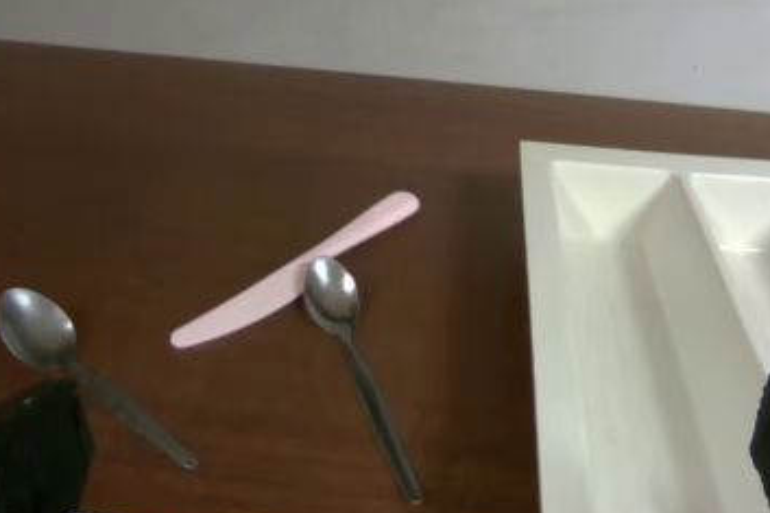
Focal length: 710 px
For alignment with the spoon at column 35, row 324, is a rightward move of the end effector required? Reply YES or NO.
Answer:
NO
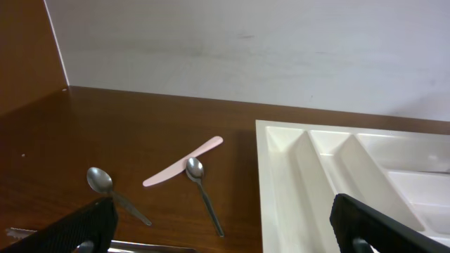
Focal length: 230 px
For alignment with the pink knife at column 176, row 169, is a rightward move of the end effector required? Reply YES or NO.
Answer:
NO
